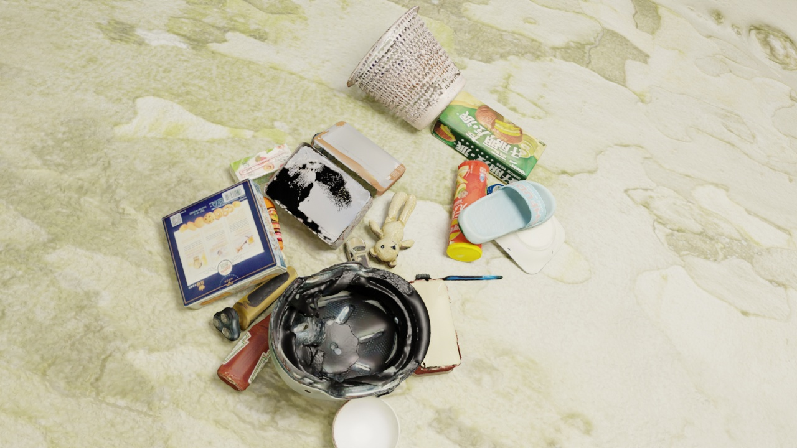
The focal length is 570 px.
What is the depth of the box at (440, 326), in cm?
105.7
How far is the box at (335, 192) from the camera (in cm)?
112.8
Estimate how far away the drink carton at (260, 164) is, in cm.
114.1
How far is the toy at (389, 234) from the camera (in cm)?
113.8
